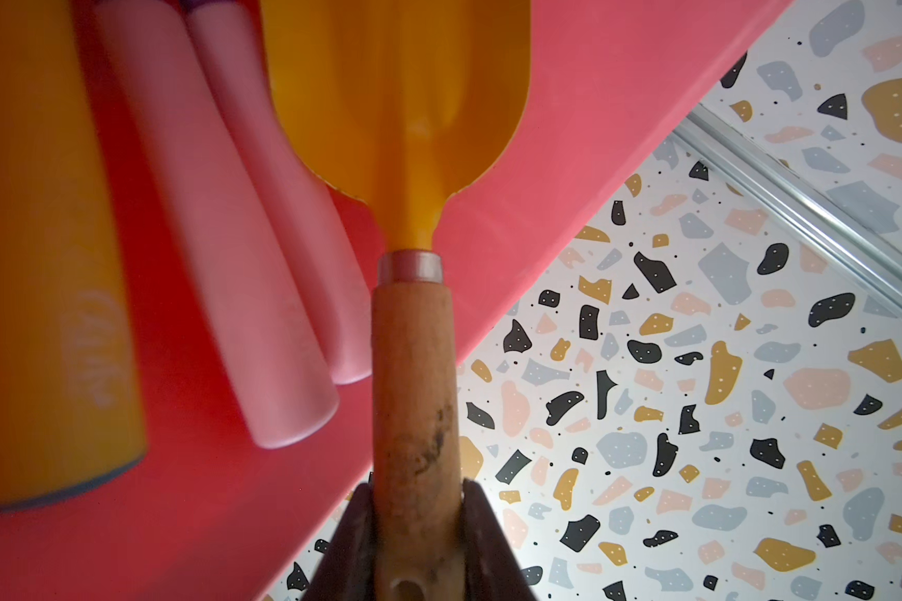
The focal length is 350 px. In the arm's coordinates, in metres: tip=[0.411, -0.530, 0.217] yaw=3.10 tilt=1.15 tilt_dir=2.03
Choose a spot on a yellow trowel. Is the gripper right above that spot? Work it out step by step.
Yellow trowel: at (411, 329)
Spot straight below the gripper: (332, 406)
Error right in the picture ≈ 0.029 m
Error up in the picture ≈ 0.022 m
Picture right, in the arm's axes = (cos(yaw), sin(yaw)) = (cos(3.10), sin(3.10)) = (-0.999, 0.042)
Picture up, in the arm's axes = (-sin(yaw), cos(yaw)) = (-0.042, -0.999)
Move = error right * picture right + error up * picture up = 0.029 * (-0.999, 0.042) + 0.022 * (-0.042, -0.999) = (-0.030, -0.021) m
Target = tip + move = (0.411, -0.530) + (-0.030, -0.021) = (0.381, -0.551) m
Length of the move = sqrt((-0.030)^2 + (-0.021)^2) = 0.037 m
Lined up (within 0.02 m)? 0.037 >= 0.02, so no
